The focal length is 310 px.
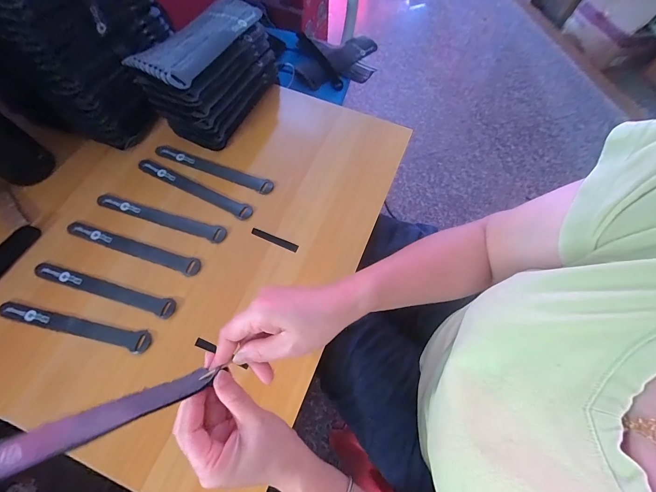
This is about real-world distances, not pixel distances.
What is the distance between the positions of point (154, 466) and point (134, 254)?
10.34 inches

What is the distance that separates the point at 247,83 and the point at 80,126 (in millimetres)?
275

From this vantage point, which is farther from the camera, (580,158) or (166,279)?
(580,158)

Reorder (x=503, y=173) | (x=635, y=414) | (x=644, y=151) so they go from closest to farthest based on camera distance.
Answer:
(x=635, y=414) < (x=644, y=151) < (x=503, y=173)

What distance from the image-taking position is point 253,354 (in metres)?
0.26

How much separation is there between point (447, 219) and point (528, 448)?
1015 mm

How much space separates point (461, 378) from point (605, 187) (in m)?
0.18

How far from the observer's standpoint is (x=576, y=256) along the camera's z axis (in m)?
0.24

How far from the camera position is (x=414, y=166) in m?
1.23

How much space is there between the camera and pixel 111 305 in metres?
0.40

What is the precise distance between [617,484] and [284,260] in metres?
0.36

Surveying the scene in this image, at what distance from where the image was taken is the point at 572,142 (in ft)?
5.91

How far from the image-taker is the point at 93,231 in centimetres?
44.4

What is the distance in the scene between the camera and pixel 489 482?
0.20 metres

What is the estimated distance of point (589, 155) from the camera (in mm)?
1740

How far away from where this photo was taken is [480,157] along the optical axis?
139.6 centimetres

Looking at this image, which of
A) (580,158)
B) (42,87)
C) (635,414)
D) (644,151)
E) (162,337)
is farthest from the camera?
(580,158)

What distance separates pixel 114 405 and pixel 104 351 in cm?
21.7

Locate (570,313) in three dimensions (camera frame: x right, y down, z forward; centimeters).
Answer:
(16.6, 4.6, 21.0)

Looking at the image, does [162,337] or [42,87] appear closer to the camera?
[162,337]

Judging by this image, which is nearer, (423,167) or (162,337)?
(162,337)

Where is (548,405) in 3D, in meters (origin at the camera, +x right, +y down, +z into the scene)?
(0.152, 0.110, 0.211)

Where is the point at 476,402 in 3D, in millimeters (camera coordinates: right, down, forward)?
(115, 122, 238)
